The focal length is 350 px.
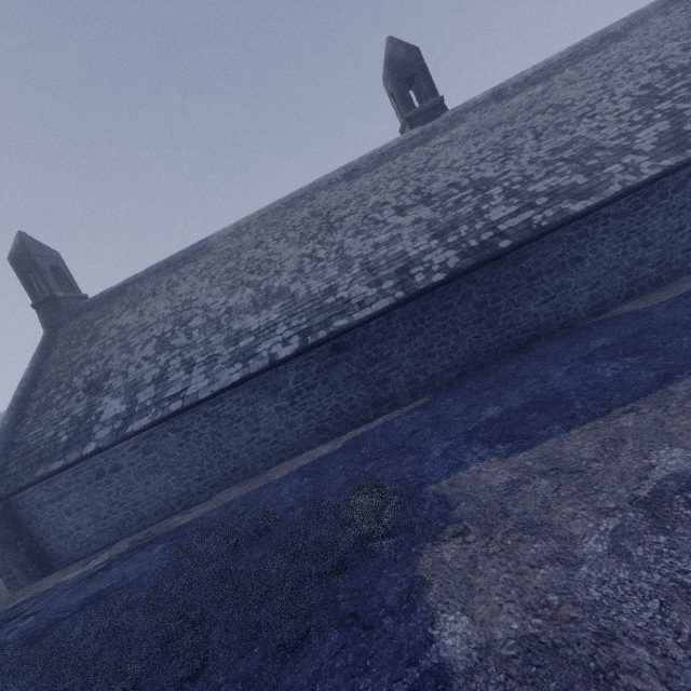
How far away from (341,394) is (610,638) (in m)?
7.77

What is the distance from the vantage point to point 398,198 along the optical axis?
12.7 meters

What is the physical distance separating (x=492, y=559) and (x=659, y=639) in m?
1.53

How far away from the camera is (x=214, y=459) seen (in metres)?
10.5

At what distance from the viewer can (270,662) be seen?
3.91 metres

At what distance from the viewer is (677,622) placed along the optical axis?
272 centimetres

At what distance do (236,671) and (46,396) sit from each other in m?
13.3

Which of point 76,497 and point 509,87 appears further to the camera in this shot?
point 509,87

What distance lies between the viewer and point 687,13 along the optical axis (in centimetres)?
1338

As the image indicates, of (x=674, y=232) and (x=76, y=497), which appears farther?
(x=76, y=497)

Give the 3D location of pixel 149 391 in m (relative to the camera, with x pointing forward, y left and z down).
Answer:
(11.09, 6.29, 1.47)

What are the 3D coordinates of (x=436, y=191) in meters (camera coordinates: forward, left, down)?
(12.14, -3.21, -5.41)

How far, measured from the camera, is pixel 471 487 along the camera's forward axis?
539 cm

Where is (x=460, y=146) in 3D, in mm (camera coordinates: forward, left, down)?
(13562, -4514, -7820)

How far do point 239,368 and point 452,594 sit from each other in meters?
8.05

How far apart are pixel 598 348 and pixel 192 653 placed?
939cm

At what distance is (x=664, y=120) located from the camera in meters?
10.2

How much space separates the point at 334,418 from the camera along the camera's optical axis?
10289 mm

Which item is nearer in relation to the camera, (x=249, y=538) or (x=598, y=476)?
(x=598, y=476)

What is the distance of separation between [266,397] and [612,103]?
15059mm

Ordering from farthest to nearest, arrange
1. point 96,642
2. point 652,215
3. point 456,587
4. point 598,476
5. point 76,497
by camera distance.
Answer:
point 76,497 → point 652,215 → point 96,642 → point 598,476 → point 456,587

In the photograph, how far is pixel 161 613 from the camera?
5152mm

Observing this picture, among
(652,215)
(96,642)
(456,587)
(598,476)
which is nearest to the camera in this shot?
(456,587)
